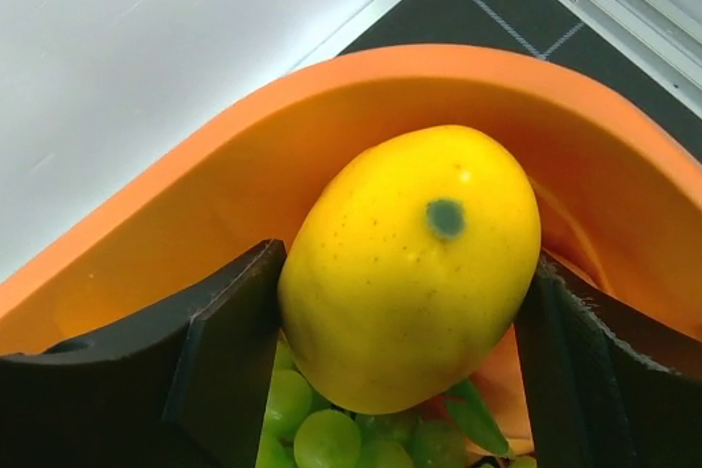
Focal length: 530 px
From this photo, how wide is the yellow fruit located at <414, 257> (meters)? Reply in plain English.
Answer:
The physical width of the yellow fruit located at <414, 257> comes out to 0.047 meters.
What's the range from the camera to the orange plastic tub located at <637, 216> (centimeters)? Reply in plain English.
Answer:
The camera sees the orange plastic tub located at <637, 216> at a depth of 12.3 centimeters.
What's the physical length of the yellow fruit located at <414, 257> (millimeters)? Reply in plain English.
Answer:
The object referred to as the yellow fruit located at <414, 257> is roughly 67 millimeters long.
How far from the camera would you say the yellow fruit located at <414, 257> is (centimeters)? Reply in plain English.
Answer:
Seen from the camera, the yellow fruit located at <414, 257> lies at a depth of 9.6 centimeters.
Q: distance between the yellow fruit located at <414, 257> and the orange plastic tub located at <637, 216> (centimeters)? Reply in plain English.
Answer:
distance from the yellow fruit located at <414, 257> to the orange plastic tub located at <637, 216> is roughly 5.9 centimeters
